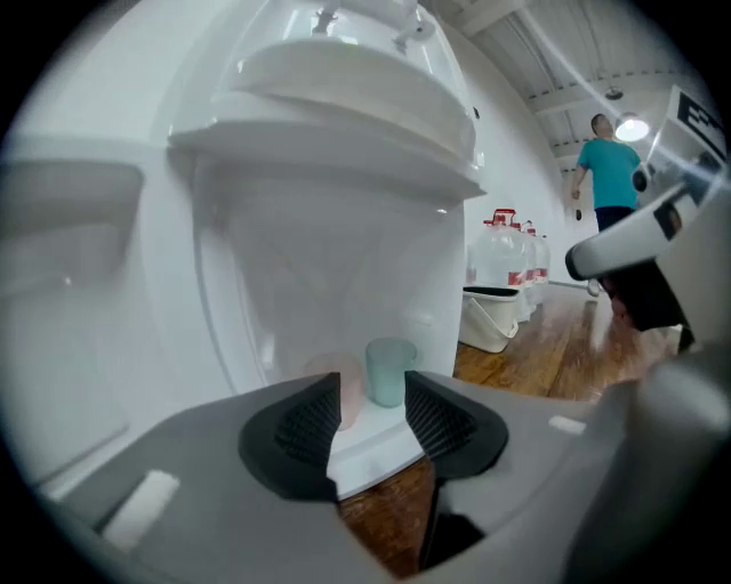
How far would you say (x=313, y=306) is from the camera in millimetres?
303

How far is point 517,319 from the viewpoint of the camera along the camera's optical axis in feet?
2.333

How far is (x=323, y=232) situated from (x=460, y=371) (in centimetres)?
51.2

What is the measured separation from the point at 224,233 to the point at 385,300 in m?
0.293

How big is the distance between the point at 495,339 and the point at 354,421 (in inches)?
20.25

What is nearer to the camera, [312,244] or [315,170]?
[315,170]

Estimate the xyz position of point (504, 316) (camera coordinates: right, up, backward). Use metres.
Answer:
(0.435, -0.084, -0.468)

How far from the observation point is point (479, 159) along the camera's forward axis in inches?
6.24

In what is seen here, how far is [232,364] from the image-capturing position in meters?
0.113

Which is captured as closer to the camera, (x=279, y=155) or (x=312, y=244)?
(x=279, y=155)

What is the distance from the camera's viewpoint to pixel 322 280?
30.4cm

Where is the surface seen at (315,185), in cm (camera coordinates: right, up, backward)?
(-4.5, 8.9, -12.9)

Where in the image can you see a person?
(607, 171)

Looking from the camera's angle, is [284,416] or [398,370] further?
[398,370]

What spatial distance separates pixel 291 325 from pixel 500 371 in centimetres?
56.8

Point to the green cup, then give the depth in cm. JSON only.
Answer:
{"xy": [391, 367], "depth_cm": 22.5}

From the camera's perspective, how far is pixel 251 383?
128 millimetres

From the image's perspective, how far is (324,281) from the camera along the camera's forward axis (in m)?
0.306

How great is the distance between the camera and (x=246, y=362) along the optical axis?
12.4 cm
